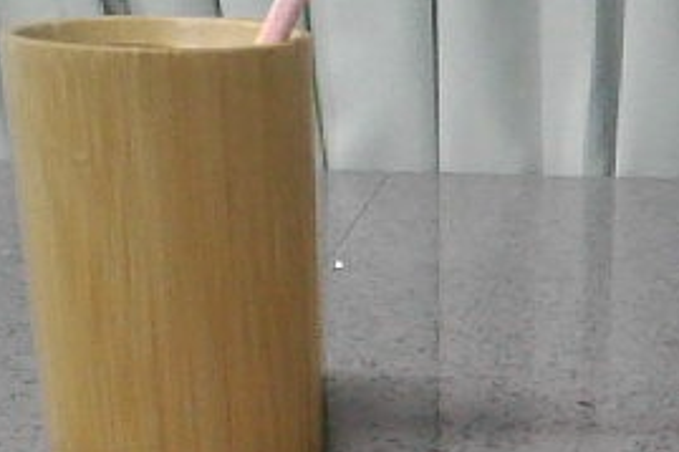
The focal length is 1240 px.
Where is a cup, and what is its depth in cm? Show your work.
Position in the image: (160, 130)
Edges: (30, 273), (317, 264)
Apparent size = √((317 - 30)² + (273 - 264)²) = 287 px
True size ≈ 7.7 cm
Depth = focal length · true size / apparent size = 1240 · 7.7 / 287 = 33.3 cm
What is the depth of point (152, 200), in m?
0.318
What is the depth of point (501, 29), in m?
0.739
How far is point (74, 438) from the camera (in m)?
0.349
